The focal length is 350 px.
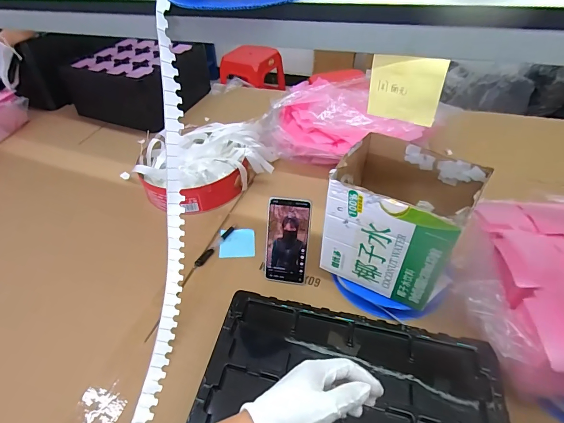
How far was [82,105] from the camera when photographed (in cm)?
117.8

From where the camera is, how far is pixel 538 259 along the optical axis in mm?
506

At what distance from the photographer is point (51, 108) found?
1.210 metres

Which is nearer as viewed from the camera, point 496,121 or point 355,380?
point 355,380

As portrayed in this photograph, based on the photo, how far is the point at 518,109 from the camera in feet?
6.877

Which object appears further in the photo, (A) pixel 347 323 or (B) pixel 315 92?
(B) pixel 315 92

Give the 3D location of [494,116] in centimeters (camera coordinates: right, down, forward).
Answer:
(58.6, -26.5, 103.8)

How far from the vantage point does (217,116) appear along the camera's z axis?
1.235 m

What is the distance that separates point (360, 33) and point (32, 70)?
204.6 centimetres

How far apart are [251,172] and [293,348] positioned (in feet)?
1.655

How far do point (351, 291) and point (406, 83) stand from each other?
15.06 inches

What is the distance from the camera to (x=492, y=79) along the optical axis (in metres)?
2.151

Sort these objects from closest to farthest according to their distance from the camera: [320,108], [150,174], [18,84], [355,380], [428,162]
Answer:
[355,380] < [428,162] < [150,174] < [320,108] < [18,84]

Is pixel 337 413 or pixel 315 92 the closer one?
pixel 337 413

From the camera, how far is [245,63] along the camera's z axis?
2.253 m

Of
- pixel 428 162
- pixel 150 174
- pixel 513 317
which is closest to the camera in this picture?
pixel 513 317

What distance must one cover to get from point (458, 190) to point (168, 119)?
0.460 meters

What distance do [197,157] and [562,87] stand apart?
2205 millimetres

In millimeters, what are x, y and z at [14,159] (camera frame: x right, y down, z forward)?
(-832, -160, 1000)

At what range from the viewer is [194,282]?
0.676m

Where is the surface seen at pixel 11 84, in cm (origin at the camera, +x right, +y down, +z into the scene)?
(-92.0, -43.2, 109.2)

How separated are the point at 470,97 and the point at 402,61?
6.746ft

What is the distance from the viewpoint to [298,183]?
0.880 meters
